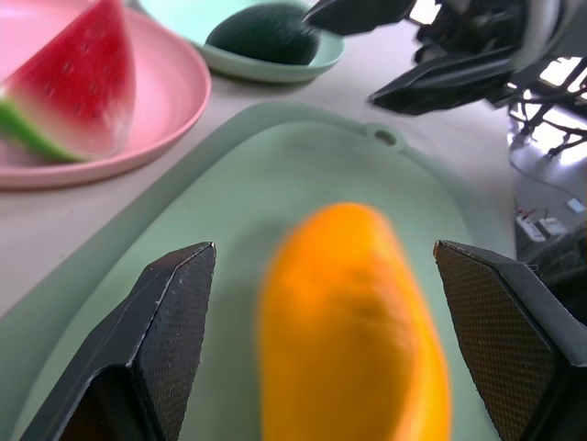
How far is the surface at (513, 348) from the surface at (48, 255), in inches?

6.7 in

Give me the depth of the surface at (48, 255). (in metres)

0.153 m

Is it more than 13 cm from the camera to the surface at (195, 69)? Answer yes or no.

yes

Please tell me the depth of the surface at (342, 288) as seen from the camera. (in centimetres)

12.0 cm

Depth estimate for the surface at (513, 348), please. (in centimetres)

6.7 cm

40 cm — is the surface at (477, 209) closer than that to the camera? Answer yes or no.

yes

